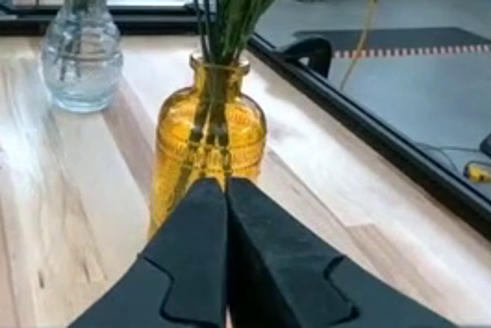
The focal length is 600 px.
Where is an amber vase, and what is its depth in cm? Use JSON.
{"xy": [214, 130], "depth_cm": 32.8}
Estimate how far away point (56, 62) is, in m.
0.546
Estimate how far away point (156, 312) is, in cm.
6.0
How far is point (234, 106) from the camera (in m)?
0.332
